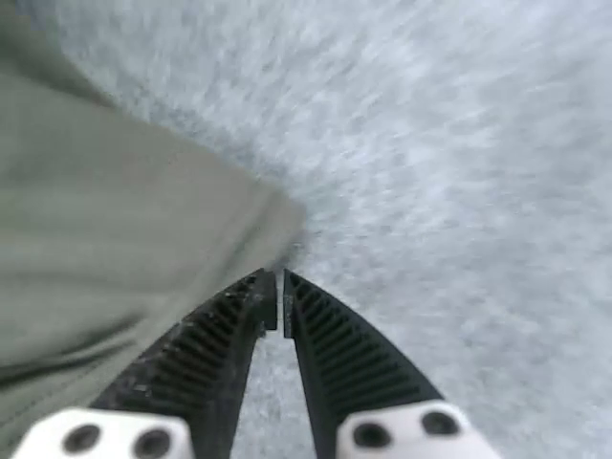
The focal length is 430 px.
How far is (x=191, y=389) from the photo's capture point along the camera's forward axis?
8.7 centimetres

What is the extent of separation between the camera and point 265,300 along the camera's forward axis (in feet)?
0.407

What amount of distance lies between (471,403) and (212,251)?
0.128 metres

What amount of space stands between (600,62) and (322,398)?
0.157 metres

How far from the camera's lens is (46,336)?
14.8 centimetres

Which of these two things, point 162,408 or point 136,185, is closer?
point 162,408

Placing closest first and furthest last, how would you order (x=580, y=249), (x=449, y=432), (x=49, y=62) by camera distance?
(x=449, y=432)
(x=49, y=62)
(x=580, y=249)

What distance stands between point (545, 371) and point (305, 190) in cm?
13.2

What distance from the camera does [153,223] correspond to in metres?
0.149

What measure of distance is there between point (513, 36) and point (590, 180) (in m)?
0.064

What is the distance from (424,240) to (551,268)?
0.056m

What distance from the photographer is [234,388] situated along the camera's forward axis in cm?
10.1

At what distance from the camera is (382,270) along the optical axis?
0.547 feet

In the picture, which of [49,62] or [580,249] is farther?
[580,249]

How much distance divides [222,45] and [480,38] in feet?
0.288

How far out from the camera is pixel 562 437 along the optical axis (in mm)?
198

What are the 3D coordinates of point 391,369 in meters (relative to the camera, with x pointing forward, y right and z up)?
(0.093, 0.019, -0.031)

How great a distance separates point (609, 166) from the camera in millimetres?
168

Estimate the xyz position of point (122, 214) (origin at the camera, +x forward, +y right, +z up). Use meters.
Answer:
(0.147, -0.060, 0.003)

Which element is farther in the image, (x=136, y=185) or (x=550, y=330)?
(x=550, y=330)

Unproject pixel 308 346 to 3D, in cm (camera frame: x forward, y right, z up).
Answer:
(10.3, 0.2, -2.9)

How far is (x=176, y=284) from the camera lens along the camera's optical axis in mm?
153

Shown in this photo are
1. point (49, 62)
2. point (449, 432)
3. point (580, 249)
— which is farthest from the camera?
point (580, 249)
